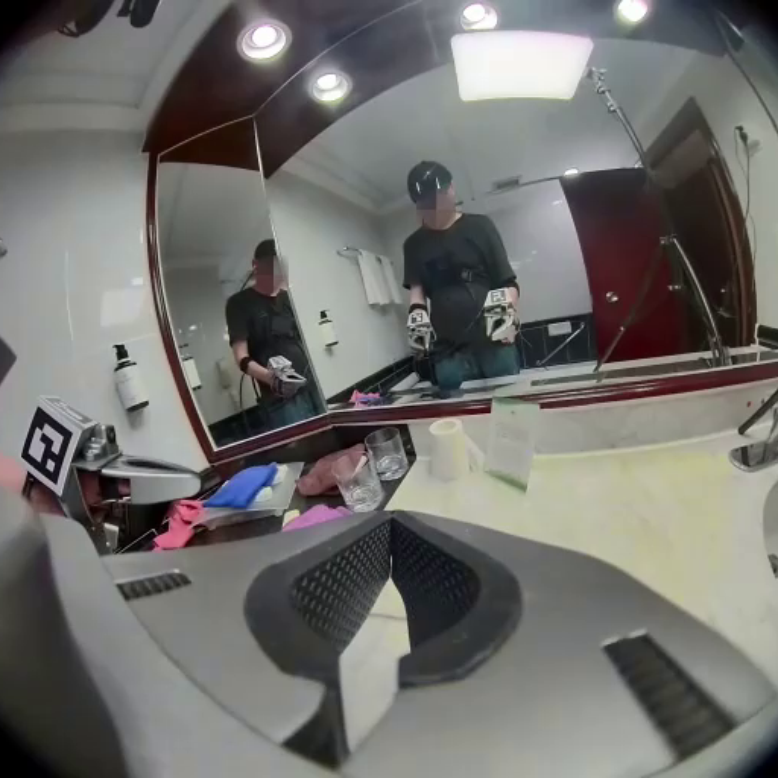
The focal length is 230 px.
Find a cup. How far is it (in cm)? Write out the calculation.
Pixel: (350, 479)
Edge pixels: (339, 489), (377, 476)
Apparent span = sqrt((377 - 339)^2 + (489 - 476)^2) = 40 px
Physical span: about 7.2 cm
Depth = focal length * physical span / apparent span = 230 * 7.2 / 40 = 41.4 cm
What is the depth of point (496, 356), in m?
0.968
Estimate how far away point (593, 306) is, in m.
1.193
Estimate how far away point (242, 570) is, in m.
0.047
